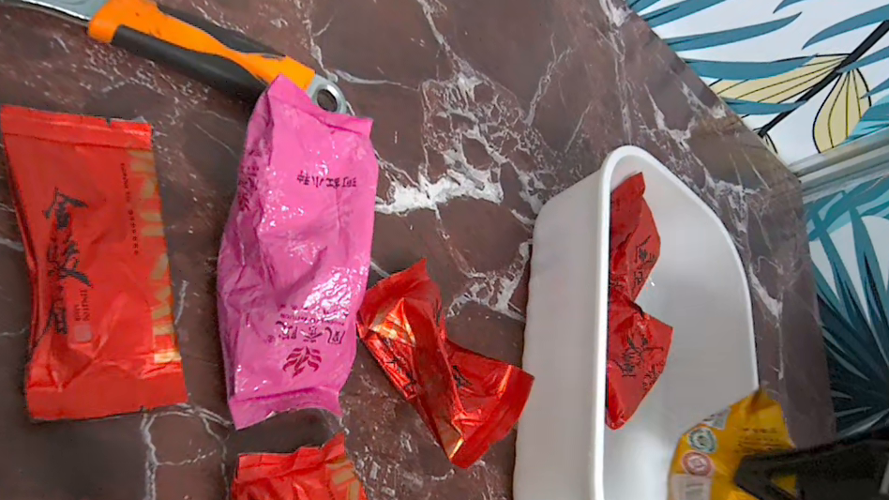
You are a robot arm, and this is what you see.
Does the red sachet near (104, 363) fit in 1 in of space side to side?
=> Nope
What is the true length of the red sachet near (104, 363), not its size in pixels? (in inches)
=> Approx. 4.2 in
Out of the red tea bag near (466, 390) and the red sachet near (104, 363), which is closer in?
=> The red sachet
